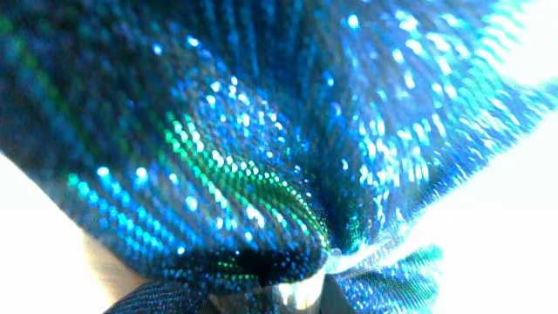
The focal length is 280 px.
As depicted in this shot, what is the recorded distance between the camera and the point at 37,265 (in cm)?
10.7

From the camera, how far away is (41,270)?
10.9 centimetres

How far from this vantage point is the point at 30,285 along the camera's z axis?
0.359 ft

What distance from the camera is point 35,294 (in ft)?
0.368
